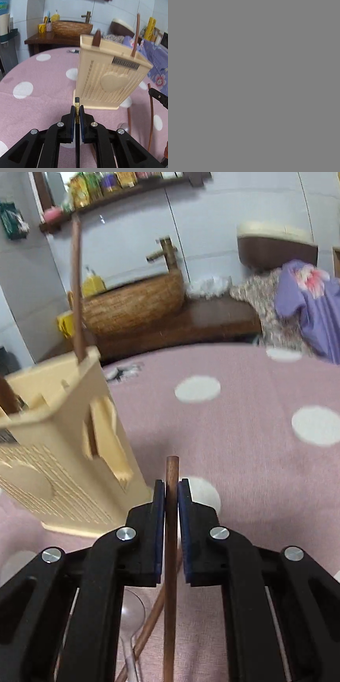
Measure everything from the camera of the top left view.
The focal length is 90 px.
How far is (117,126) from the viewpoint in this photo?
0.624 ft

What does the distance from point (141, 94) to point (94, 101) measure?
0.243 meters

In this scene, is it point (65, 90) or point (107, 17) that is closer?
point (65, 90)

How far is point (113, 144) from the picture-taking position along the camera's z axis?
6.0cm

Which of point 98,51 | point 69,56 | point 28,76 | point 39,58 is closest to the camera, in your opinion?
point 98,51

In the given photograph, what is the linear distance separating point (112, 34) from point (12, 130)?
109.5 centimetres

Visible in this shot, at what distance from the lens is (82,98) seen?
0.188 meters

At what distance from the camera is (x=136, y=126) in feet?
0.640

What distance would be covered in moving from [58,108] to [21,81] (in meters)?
0.166

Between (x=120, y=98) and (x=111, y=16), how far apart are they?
1093 millimetres

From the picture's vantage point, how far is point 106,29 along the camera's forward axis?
0.915m

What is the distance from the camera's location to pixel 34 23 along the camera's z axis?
588 mm

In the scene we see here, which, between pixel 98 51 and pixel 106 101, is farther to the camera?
pixel 106 101

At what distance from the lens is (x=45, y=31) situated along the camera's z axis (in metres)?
0.762

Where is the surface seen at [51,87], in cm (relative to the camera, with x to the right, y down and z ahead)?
(-9.5, 1.0, 24.2)

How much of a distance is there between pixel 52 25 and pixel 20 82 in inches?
24.25

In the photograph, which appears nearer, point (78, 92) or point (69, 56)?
point (78, 92)

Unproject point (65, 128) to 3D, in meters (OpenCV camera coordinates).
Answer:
(-0.017, 0.041, 0.071)

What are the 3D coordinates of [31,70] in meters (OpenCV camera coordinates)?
(-0.200, -0.054, 0.279)

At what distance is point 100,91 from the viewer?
6.73 inches

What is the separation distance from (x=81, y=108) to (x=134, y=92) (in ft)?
0.909

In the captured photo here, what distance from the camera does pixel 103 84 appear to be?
0.499 feet

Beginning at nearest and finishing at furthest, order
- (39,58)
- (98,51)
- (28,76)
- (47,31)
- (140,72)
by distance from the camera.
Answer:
(98,51) → (140,72) → (28,76) → (39,58) → (47,31)
